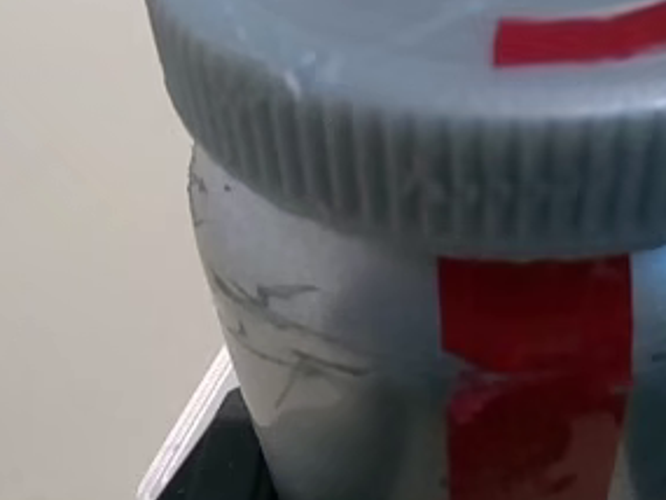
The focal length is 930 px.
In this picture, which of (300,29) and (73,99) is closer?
(300,29)

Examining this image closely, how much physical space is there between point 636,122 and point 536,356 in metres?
0.019

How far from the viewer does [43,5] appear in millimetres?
462

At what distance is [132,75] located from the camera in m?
0.415

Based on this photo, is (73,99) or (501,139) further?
(73,99)

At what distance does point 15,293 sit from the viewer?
0.315 meters

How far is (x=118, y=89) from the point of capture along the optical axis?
407 mm

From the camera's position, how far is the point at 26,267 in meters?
0.325

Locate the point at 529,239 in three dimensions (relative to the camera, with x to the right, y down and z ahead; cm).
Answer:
(1.2, -0.1, 5.5)

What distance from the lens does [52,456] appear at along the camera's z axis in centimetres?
26.5

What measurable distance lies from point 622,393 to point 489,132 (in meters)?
0.024

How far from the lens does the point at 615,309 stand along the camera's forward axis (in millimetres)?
60

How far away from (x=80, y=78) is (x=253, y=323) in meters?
0.363

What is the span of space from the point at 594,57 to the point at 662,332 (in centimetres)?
2.0

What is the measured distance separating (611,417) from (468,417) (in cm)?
1.1

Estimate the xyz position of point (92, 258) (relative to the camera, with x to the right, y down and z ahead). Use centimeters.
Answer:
(-8.2, 0.4, 32.8)

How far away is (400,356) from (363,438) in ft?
0.035

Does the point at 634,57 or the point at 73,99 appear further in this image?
the point at 73,99

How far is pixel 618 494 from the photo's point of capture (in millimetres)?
72

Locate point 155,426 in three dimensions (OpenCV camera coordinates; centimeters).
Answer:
(-5.1, 5.2, 27.1)

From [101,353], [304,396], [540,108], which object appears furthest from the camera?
[101,353]

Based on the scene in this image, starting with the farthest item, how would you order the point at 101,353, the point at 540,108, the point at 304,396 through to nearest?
1. the point at 101,353
2. the point at 304,396
3. the point at 540,108

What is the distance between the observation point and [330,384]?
0.070m
